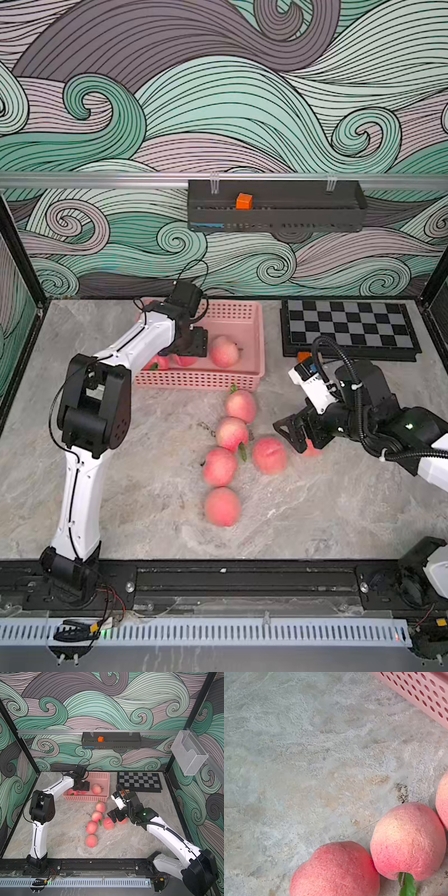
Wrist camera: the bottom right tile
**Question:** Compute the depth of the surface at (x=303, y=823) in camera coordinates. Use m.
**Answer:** Around 0.379 meters

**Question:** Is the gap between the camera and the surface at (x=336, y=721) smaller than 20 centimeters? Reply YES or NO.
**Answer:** NO

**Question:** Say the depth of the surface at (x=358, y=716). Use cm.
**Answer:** Around 42.2 centimeters

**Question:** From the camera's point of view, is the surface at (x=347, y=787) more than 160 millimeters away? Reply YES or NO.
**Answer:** YES

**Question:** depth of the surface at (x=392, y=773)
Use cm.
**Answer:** Around 34.7 centimeters

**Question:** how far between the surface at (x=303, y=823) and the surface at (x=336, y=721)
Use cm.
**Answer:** Around 15.3 centimeters

